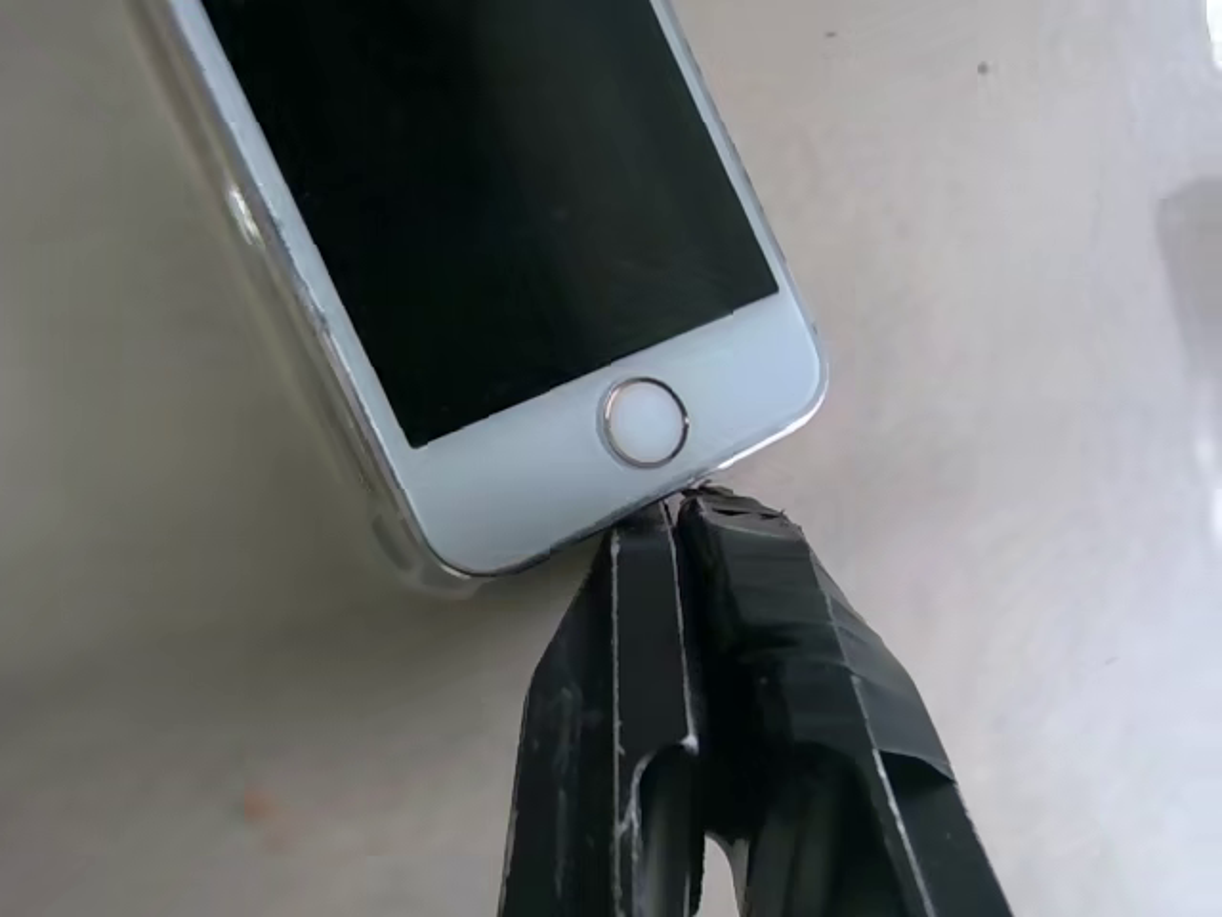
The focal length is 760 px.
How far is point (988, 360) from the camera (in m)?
0.133
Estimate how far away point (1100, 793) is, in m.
0.134
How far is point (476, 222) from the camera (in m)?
0.086
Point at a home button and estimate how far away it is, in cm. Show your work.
Position in the image: (646, 417)
Edges: (623, 383), (664, 465)
Size in pixels = sqrt((664 - 623)**2 + (465 - 383)**2) = 92 px
Physical size ~ 1.1 cm
Depth = focal length * physical size / size in pixels = 760 * 1.1 / 92 = 9.1 cm
